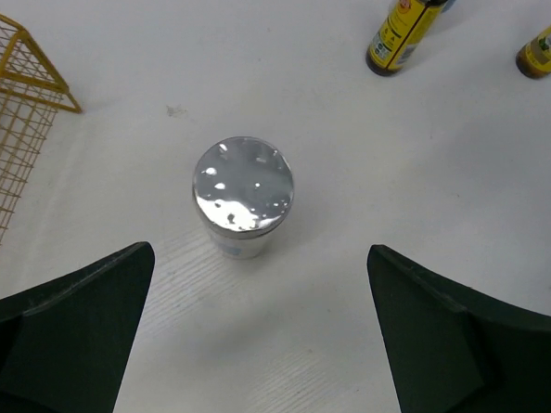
### Depth of the surface at (472, 302) from the viewer (millimeters)?
85 mm

### Depth of the surface at (280, 7) from the viewer (millimeters)?
406 mm

### Depth of the surface at (148, 29) from the viewer (millimeters)?
380 mm

